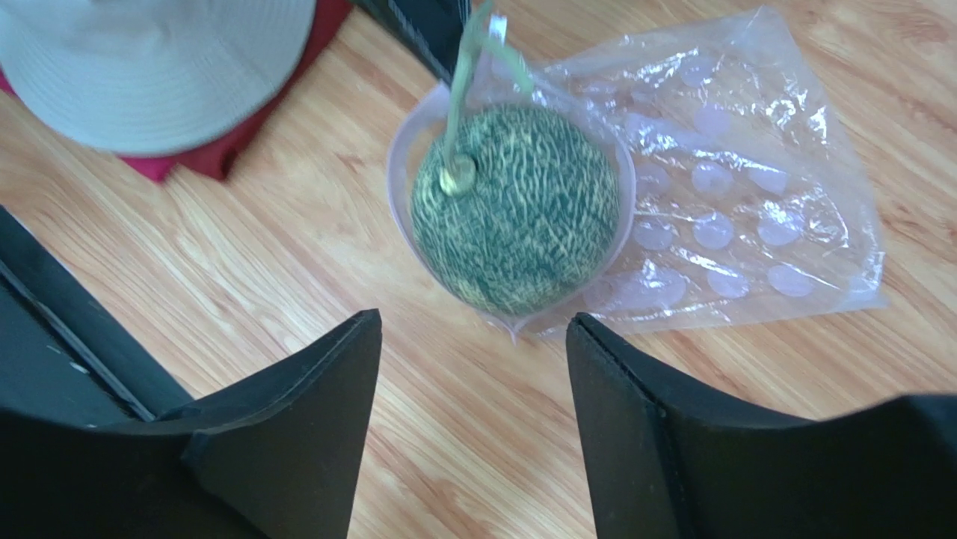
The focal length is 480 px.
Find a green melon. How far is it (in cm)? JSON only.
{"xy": [513, 238], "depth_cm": 23.6}
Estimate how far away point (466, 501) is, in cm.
32.4
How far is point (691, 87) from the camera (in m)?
0.36
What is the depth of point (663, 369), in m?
0.10
